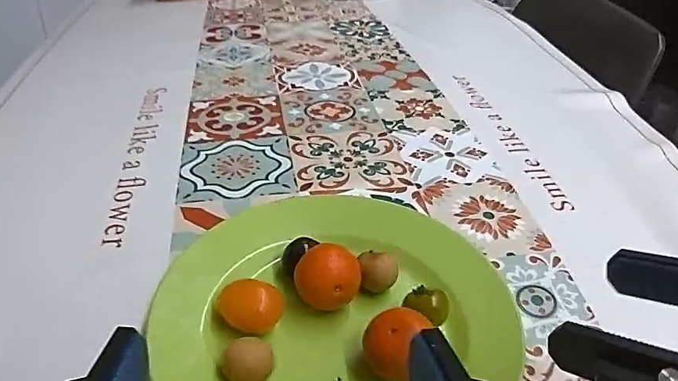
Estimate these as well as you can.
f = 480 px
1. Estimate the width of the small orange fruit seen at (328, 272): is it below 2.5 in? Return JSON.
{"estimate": true}
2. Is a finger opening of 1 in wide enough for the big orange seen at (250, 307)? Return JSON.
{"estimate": false}
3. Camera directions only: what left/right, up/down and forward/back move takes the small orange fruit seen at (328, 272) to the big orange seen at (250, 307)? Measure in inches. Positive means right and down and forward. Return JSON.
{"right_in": -1.7, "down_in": 0.8, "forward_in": -0.3}
